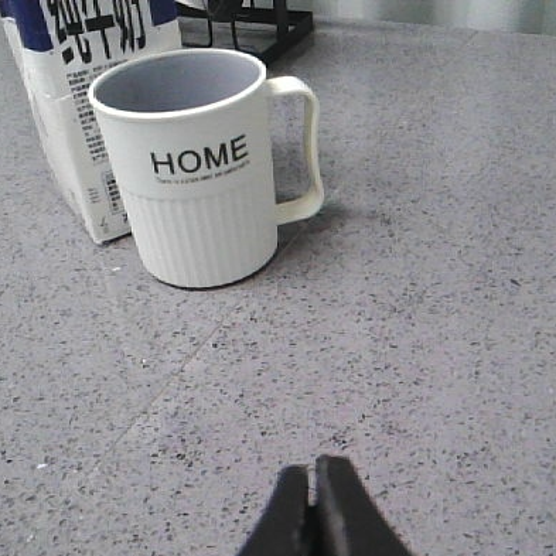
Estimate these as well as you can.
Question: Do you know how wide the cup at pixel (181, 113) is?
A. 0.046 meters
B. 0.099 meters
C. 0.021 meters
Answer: B

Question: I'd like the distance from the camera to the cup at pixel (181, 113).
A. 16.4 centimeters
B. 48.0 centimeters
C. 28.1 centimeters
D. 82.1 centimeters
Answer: C

